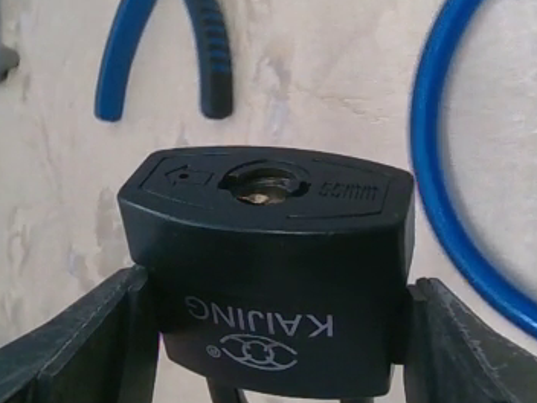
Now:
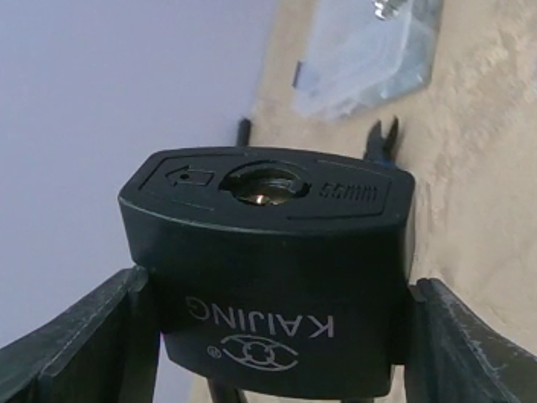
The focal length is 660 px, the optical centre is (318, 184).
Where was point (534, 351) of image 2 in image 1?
[398, 142]
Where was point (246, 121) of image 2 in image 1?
out of view
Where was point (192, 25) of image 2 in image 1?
out of view
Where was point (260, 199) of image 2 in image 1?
moved
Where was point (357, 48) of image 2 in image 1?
out of view
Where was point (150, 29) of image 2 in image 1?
out of view
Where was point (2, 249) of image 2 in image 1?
out of view
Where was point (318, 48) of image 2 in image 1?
out of view
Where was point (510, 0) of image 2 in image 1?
out of view
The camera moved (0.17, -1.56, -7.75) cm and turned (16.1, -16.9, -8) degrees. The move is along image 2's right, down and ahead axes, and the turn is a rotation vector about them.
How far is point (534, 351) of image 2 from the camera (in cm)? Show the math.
In image 1: (398, 142)
Lens distortion: small
Without the rotation = (398, 142) rotated by (-16.1, 16.9, 8) degrees = (607, 363)
Disparity in x = 607 - 534 = 73 px
Pixels from centre = 607 - 318 = 289 px
Depth = (focal length * move right - pixels from centre * move ahead) / disparity = (660 * 0.17 - 289 * (-7.75)) / 73 = (112.2 - (-2239.75)) / 73 = 2351.95 / 73 = 32.2 cm
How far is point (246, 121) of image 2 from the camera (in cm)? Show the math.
In image 1: out of view, so can't triangulate
Estimated depth ~ 76.6 cm
